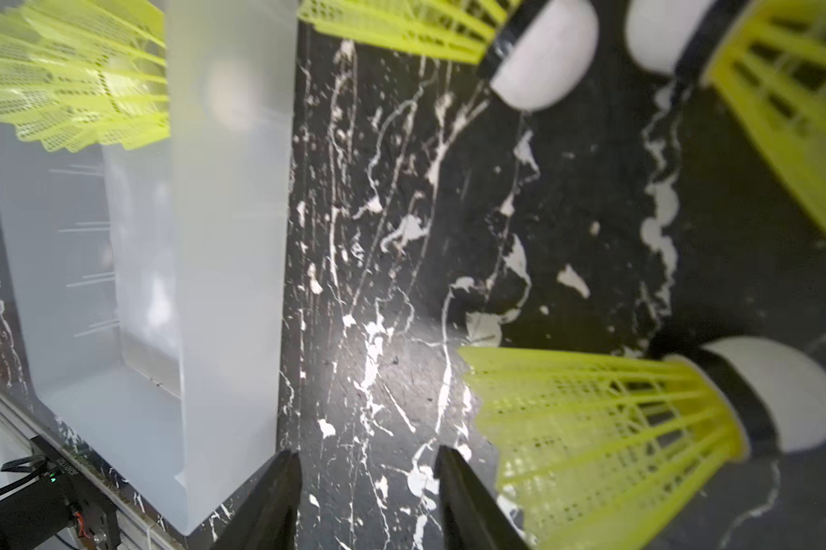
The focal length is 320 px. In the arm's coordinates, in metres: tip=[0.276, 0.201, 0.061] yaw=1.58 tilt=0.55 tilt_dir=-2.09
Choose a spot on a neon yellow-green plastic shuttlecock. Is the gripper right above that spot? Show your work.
Neon yellow-green plastic shuttlecock: pixel (86, 38)
Where the gripper would land: (424, 388)
Error right in the image ≈ -0.117 m
Error up in the image ≈ 0.129 m
Image right, in the arm's axes = (cos(yaw), sin(yaw)) = (cos(1.58), sin(1.58)) = (-0.009, 1.000)
Image up, in the arm's axes = (-sin(yaw), cos(yaw)) = (-1.000, -0.009)
Move = error right × image right + error up × image up = -0.117 × (-0.009, 1.000) + 0.129 × (-1.000, -0.009) = (-0.128, -0.118) m
Goal = tip + move = (0.276, 0.201) + (-0.128, -0.118) = (0.148, 0.083) m
Length of the move = √((-0.128)² + (-0.118)²) = 0.174 m
Lined up (within 0.02 m)? 0.174 ≥ 0.02, so no
